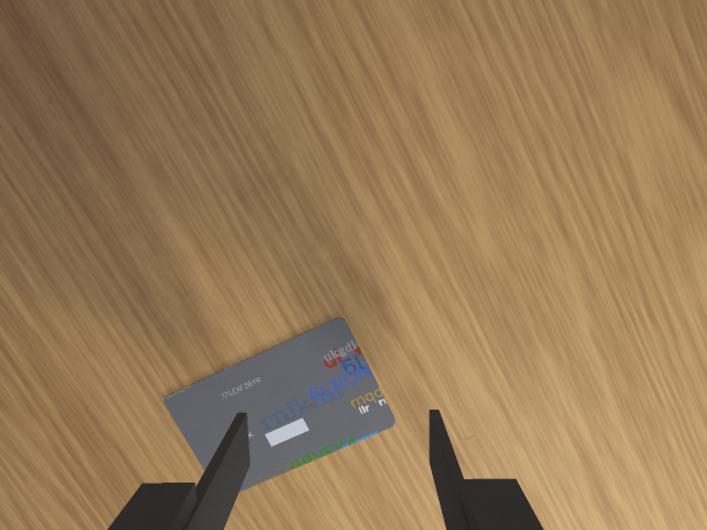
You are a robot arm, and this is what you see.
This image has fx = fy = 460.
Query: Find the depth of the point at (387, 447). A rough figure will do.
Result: 0.20 meters
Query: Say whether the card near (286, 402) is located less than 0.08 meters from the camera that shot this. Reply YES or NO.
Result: NO
